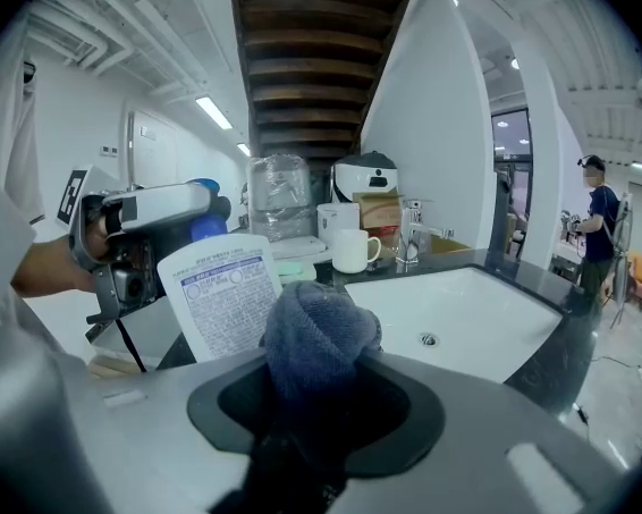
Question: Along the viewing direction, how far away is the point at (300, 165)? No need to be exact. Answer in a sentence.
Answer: The distance between the lens and the point at (300, 165) is 1.28 m.

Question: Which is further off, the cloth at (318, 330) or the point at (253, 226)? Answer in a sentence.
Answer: In this photo, of the cloth at (318, 330) and the point at (253, 226), the more distant one is the point at (253, 226).

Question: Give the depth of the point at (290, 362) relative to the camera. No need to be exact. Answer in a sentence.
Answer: The z-distance from the camera to the point at (290, 362) is 0.07 m.

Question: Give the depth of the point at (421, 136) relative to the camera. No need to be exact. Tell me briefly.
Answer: The point at (421, 136) is at a depth of 1.04 m.

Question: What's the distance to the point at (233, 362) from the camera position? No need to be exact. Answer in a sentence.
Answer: The distance from the camera to the point at (233, 362) is 0.07 m.

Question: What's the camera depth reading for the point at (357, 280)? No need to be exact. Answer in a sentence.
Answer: The z-distance from the camera to the point at (357, 280) is 0.37 m.

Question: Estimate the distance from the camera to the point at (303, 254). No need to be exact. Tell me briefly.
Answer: The depth at the point at (303, 254) is 1.02 m.

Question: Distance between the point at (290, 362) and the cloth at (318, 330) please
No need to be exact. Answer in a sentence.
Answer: The point at (290, 362) and the cloth at (318, 330) sit about 0.02 m from each other.

